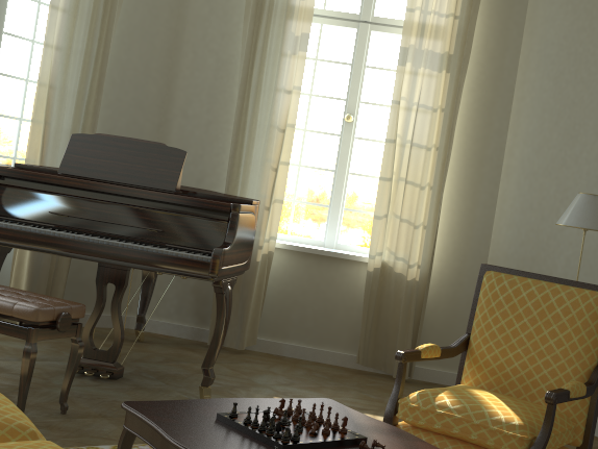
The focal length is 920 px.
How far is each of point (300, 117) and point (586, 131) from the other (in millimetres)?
2333

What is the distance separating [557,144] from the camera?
21.2 feet

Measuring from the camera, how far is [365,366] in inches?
274

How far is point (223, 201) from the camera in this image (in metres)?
5.48

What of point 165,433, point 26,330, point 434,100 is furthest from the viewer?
point 434,100

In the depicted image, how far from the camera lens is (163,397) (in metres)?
5.37

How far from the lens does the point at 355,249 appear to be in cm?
740

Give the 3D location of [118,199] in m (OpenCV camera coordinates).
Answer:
(-1.03, -0.14, 5.37)

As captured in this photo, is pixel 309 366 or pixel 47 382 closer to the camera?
pixel 47 382

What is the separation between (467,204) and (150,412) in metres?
4.28

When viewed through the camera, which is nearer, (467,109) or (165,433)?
(165,433)

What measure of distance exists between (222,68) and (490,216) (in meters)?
2.38

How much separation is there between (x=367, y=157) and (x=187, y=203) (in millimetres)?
2429

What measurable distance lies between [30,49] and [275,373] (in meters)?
2.96

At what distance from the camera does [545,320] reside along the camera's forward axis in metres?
3.91

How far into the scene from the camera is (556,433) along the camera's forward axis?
140 inches

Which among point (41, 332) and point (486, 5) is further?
point (486, 5)

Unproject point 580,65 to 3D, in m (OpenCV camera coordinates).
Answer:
(1.99, -1.12, 6.36)

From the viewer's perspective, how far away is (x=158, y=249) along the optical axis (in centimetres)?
514

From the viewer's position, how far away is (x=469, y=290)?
694cm

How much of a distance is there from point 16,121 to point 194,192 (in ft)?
6.65

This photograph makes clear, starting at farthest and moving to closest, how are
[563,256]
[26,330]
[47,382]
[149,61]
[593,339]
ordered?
[149,61]
[563,256]
[47,382]
[26,330]
[593,339]

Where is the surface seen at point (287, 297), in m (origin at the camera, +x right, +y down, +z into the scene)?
(-0.09, 0.56, 7.20)
